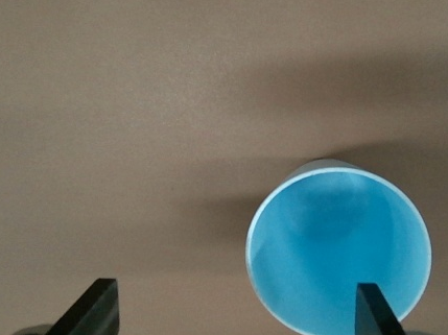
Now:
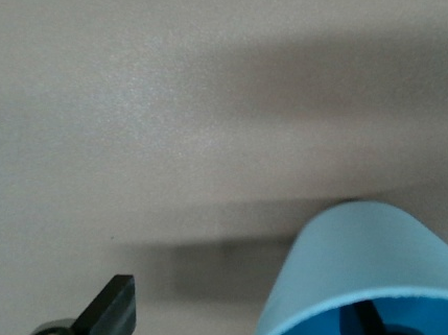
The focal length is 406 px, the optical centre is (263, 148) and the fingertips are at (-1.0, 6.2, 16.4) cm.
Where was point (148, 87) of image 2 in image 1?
[199, 88]
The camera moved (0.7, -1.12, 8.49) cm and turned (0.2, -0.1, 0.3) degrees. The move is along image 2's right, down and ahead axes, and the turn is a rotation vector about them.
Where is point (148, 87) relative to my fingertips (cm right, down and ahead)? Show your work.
Same point in image 1: (199, 88)
Lens distortion: small
With the camera's turn undone = (199, 88) rotated by (-0.2, 0.1, -0.3) degrees = (199, 90)
Disparity in x = 199 - 148 = 51 px
Pixels from centre = 199 - 263 = -64 px
Depth = (focal length * move right - pixels from centre * move ahead) / disparity = (406 * 0.7 - (-64) * 8.49) / 51 = (284.2 - (-543.36)) / 51 = 827.56 / 51 = 16.2 cm
Right of the camera = (x - centre x) * depth / focal length = (148 - 263) * 16.2 / 406 = -4.6 cm
Down from the camera = (y - centre y) * depth / focal length = (87 - 148) * 16.2 / 406 = -2.4 cm
From the fingertips = (right, down, depth) - fingertips = (-4.6, -2.4, 16.2) - (-1.0, 6.2, 16.4) = (-3.6, -8.6, -0.2) cm
Between the fingers? no
